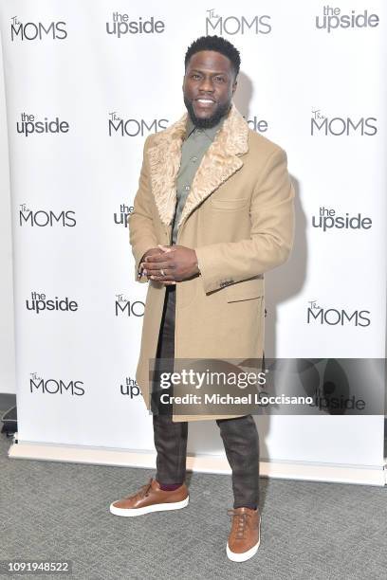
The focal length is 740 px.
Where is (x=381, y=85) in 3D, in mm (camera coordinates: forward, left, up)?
(2785, -709, 769)

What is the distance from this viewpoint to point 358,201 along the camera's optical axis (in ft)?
9.50

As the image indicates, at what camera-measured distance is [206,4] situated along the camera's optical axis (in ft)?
9.33

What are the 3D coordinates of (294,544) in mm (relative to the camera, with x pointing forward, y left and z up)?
(2568, -351, -884)

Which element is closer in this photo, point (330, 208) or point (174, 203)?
point (174, 203)

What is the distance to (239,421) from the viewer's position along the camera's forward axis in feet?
8.20

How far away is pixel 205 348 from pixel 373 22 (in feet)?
4.52

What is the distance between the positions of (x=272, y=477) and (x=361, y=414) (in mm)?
453

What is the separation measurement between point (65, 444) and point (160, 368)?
3.25 feet

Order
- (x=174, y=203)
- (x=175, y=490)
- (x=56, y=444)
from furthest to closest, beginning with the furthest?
(x=56, y=444) → (x=175, y=490) → (x=174, y=203)

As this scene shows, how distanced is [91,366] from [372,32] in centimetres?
178

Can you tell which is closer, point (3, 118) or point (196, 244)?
point (196, 244)

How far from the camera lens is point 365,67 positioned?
2783 millimetres

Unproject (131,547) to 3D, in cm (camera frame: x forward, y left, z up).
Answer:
(255, 21, -89)

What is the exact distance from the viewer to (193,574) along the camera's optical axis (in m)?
2.40

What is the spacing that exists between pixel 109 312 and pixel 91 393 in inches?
15.3

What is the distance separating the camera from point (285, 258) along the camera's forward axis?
2381 millimetres

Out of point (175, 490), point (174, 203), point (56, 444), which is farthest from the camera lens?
point (56, 444)

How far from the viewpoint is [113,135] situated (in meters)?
3.01

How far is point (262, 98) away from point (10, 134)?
3.48ft

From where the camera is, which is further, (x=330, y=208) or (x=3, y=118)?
(x=3, y=118)

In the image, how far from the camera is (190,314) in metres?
2.40

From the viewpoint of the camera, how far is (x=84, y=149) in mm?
3049
